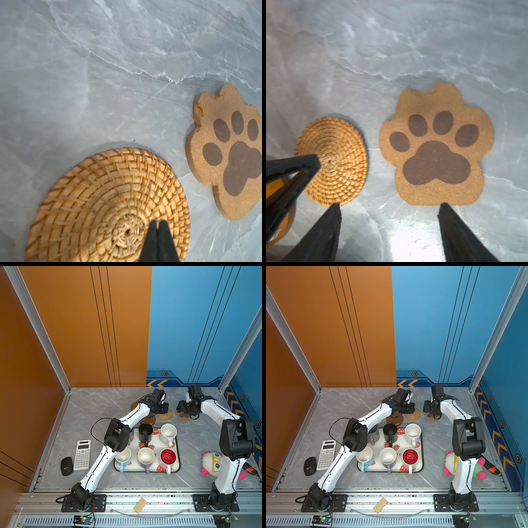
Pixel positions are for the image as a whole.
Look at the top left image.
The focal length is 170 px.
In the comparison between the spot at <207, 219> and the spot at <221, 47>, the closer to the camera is the spot at <207, 219>.
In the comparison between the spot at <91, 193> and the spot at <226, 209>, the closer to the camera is the spot at <91, 193>.
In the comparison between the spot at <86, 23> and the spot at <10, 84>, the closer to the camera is the spot at <10, 84>.
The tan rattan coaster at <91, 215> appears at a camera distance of 0.11 m.
